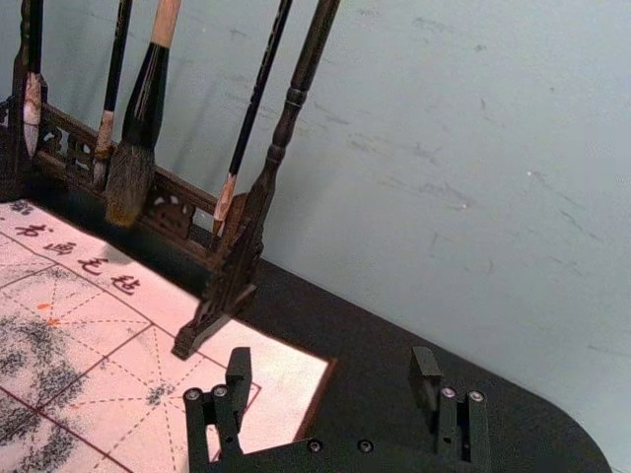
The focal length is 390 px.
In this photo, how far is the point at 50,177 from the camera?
40.2 centimetres

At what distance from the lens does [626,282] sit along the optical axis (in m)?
0.358

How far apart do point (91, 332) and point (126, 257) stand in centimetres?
10.0

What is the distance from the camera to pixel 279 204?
0.433 m

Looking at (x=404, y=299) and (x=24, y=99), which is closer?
(x=24, y=99)

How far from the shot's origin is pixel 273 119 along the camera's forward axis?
40.7 cm

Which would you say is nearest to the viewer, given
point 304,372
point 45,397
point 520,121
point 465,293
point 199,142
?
point 45,397

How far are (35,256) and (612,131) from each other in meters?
0.500

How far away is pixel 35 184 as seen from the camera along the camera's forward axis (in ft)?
1.288

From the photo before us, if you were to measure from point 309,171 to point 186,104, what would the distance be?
0.157m

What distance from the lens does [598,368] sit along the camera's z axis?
38.9 cm

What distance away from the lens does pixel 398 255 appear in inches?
16.30

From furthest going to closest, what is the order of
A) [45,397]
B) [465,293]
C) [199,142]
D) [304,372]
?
[199,142] → [465,293] → [304,372] → [45,397]

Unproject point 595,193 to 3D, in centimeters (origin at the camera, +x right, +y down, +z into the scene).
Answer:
(25.2, -3.8, 34.3)

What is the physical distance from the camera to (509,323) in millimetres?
403

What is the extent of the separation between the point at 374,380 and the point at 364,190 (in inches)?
7.31

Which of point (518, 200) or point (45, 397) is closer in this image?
point (45, 397)

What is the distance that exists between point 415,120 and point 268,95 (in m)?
0.151

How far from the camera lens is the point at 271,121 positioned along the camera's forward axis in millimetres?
408

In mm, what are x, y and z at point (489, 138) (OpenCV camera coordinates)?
(162, -90, 354)

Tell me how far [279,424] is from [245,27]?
36.4cm

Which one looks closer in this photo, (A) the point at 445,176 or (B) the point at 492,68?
(B) the point at 492,68

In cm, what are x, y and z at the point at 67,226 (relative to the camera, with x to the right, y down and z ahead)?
(-24.0, -1.0, 37.6)
